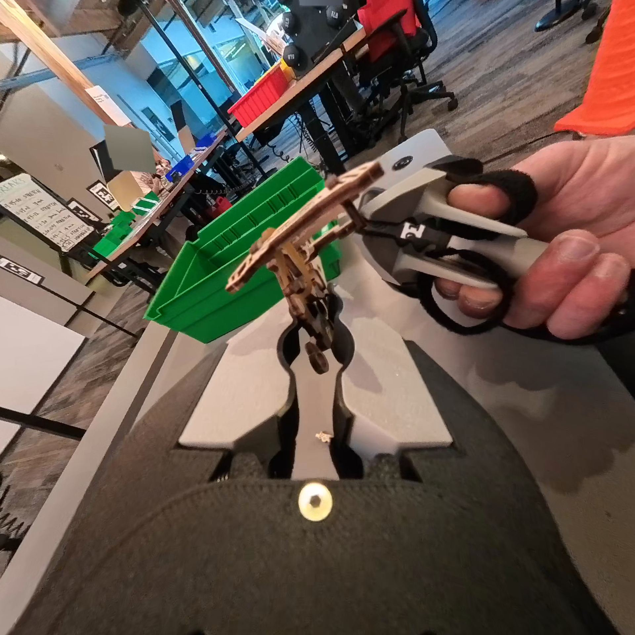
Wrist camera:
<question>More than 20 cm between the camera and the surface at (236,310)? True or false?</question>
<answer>true</answer>
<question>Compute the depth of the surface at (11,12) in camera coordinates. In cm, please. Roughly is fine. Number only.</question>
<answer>268</answer>
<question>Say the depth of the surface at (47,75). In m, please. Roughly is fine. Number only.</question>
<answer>4.53</answer>
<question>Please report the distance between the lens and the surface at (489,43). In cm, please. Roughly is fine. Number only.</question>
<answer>223</answer>
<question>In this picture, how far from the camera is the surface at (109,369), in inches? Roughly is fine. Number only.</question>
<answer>110</answer>
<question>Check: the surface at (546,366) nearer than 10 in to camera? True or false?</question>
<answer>true</answer>
